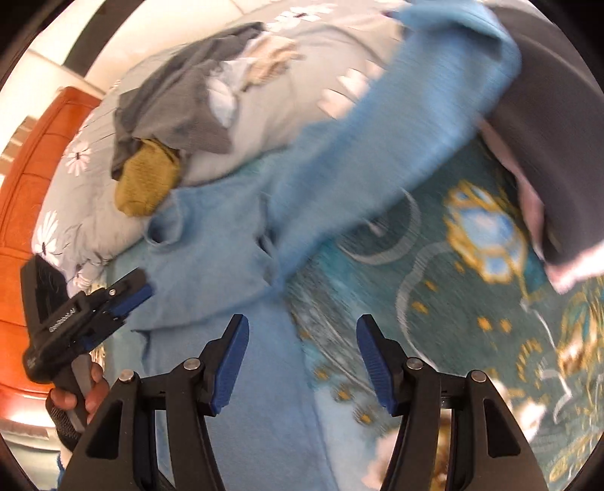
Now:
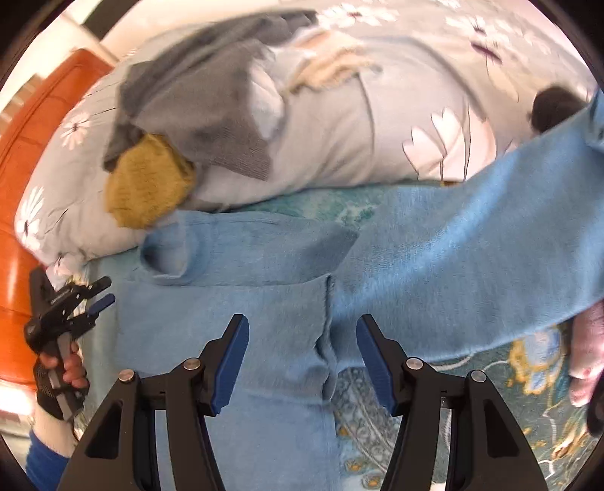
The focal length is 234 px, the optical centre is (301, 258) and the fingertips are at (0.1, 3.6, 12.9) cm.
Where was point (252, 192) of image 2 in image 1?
[223, 166]
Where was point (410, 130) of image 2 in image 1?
[320, 92]
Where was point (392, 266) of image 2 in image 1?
[310, 179]
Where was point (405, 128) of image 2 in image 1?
[318, 92]
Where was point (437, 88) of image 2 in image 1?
[345, 57]
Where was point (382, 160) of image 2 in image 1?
[306, 119]
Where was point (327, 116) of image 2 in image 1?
[266, 101]
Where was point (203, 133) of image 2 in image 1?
[180, 129]
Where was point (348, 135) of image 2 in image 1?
[281, 110]
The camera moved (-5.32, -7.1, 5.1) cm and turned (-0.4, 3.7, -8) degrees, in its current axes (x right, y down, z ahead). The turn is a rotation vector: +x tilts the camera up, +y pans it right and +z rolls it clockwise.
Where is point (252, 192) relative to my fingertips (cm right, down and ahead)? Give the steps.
In image 1: (223, 166)
Lens distortion: too large to triangulate
Estimated depth ~ 21.9 cm
Right of the camera ~ -4.7 cm
Down from the camera ~ -6.5 cm
Offset = (right, down, depth) - fingertips = (-4.7, -6.5, 21.9) - (0.1, 3.6, 12.9) = (-4.8, -10.1, 9.0) cm
Between the fingers? no
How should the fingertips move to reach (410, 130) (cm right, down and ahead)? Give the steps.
In image 1: (320, 92)
Lens distortion: too large to triangulate
Estimated depth ~ 15.4 cm
Right of the camera ~ 8.9 cm
Down from the camera ~ -10.5 cm
Offset = (right, down, depth) - fingertips = (8.9, -10.5, 15.4) - (0.1, 3.6, 12.9) = (8.8, -14.1, 2.5) cm
Between the fingers? no
